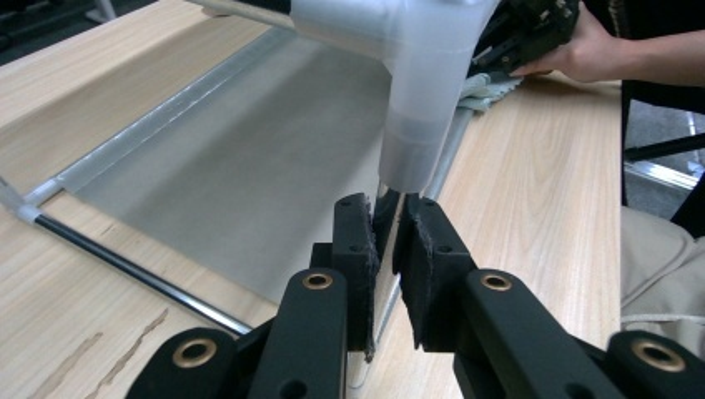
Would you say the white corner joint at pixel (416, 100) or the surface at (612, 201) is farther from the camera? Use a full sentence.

Of the pair the white corner joint at pixel (416, 100) and the surface at (612, 201), the one farther out is the surface at (612, 201).

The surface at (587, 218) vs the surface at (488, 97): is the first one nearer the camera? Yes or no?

yes

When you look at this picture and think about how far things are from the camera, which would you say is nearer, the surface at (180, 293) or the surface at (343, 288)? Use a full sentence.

Looking at the surface at (180, 293) and the surface at (343, 288), the camera sits closer to the surface at (343, 288).

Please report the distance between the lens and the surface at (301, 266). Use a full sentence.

The estimated depth of the surface at (301, 266) from the camera is 9.8 in.

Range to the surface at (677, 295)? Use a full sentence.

The camera is separated from the surface at (677, 295) by 13.9 in.

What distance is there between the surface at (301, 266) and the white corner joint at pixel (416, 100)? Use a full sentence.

The distance of the surface at (301, 266) from the white corner joint at pixel (416, 100) is about 7.8 in.

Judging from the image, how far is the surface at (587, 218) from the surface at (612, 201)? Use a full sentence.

The straight-line distance between the surface at (587, 218) and the surface at (612, 201) is 1.5 in.

